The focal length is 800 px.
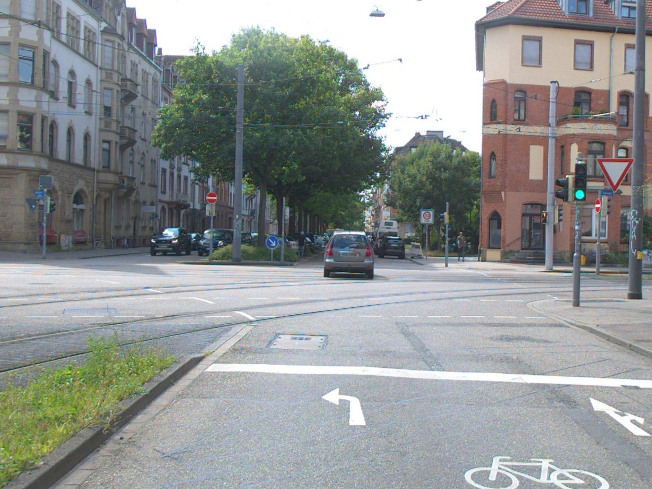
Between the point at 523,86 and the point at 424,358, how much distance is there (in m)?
42.2

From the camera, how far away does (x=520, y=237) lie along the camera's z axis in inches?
1938

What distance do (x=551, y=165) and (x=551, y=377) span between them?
140 feet

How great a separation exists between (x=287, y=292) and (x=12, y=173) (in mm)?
31212

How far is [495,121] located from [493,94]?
1584mm

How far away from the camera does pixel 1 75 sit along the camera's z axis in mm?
45686

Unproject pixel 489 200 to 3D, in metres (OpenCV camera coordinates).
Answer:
(10.34, -2.67, 49.89)

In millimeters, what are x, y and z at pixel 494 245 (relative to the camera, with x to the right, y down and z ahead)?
(10682, 71, 49948)

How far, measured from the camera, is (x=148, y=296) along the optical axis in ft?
60.0

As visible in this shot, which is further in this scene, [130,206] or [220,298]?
[130,206]

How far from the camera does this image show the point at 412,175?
238ft

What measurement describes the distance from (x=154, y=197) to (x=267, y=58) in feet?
108

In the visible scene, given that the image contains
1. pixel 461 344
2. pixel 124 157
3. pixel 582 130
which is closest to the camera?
pixel 461 344

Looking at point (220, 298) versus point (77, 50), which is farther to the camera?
point (77, 50)

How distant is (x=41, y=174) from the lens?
155 feet

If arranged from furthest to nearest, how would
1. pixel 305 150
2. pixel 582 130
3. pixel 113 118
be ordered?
pixel 113 118 > pixel 582 130 > pixel 305 150

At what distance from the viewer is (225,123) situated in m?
43.1

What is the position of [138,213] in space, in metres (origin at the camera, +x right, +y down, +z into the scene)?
(-16.13, -2.55, 69.87)

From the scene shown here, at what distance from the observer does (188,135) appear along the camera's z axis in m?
43.9

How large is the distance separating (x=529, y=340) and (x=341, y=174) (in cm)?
4599

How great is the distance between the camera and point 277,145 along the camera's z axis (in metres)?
43.2

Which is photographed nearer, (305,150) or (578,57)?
(305,150)

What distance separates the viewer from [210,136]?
1755 inches
